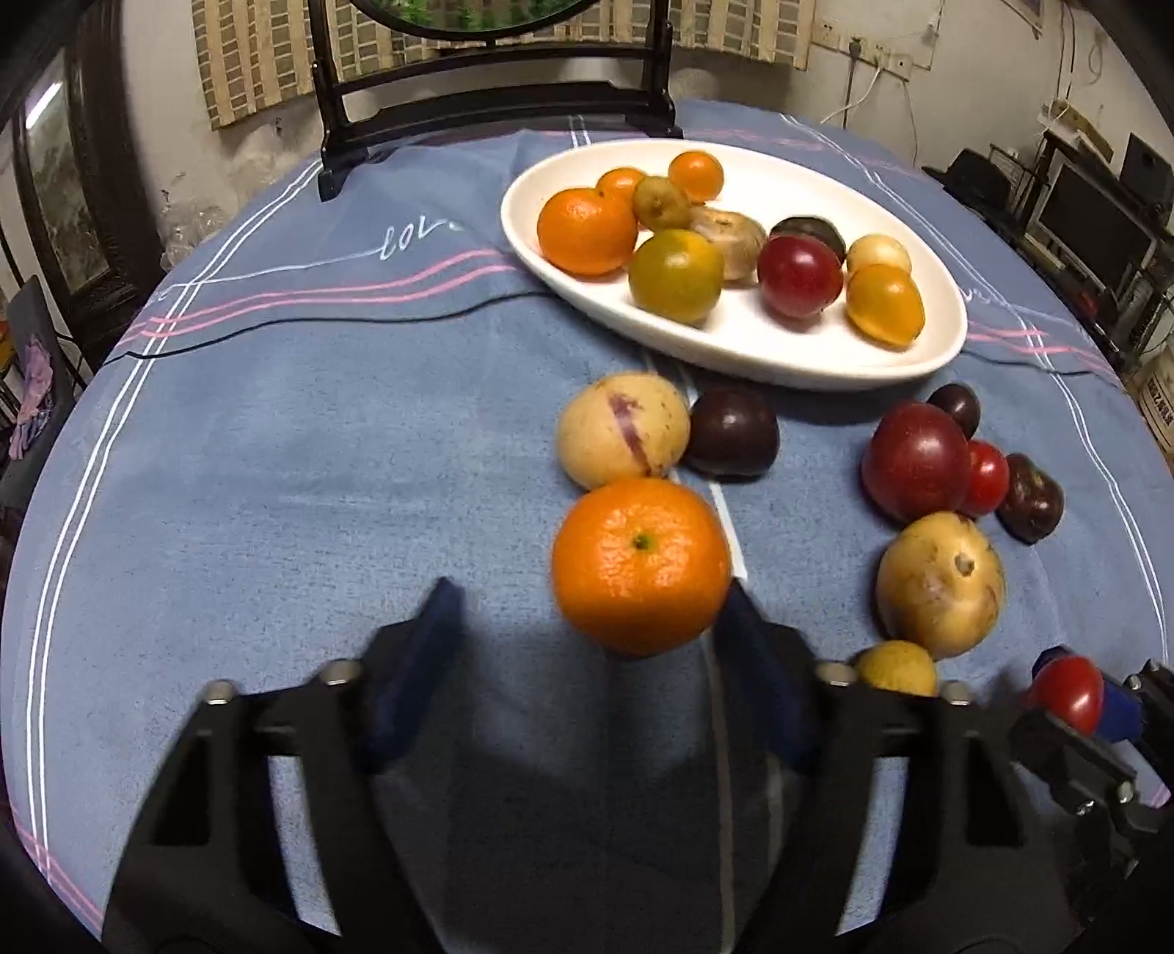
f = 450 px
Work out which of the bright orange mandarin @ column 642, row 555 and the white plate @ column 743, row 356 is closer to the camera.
The bright orange mandarin.
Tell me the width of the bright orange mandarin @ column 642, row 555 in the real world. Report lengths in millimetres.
Around 42 millimetres, I'd say.
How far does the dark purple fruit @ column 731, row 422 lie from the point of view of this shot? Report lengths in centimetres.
Somewhere near 13.2 centimetres.
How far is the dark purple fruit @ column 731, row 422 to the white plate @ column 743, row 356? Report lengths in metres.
Around 0.021 metres.
